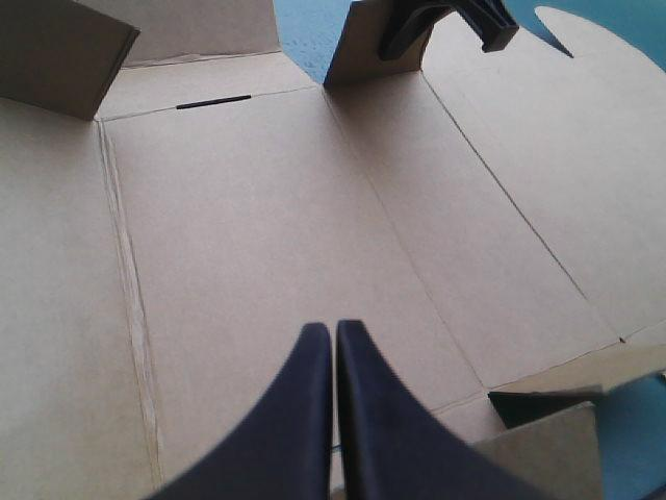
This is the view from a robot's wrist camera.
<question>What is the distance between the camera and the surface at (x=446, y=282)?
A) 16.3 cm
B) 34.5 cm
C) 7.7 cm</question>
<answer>B</answer>
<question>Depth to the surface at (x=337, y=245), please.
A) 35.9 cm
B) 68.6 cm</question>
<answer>A</answer>
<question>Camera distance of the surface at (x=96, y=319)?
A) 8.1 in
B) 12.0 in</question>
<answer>B</answer>
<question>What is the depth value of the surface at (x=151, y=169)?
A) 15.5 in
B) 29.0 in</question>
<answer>A</answer>
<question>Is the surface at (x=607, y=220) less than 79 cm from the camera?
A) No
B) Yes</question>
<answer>B</answer>
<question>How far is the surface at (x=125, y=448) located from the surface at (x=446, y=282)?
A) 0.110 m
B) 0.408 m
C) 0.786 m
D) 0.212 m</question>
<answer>D</answer>
